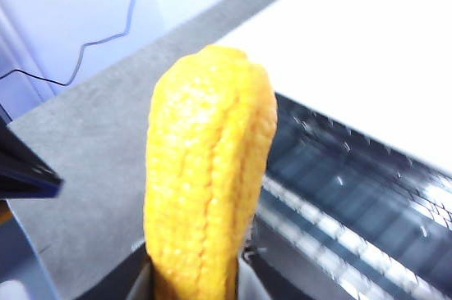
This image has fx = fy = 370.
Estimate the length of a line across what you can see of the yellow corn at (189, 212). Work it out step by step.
Real size ≈ 3.3 cm
Edge pixels: (144, 208), (251, 219)
Apparent size = √((251 - 144)² + (219 - 208)²) = 108 px
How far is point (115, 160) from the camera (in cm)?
59.0
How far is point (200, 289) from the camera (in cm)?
11.0
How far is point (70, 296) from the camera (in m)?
0.448
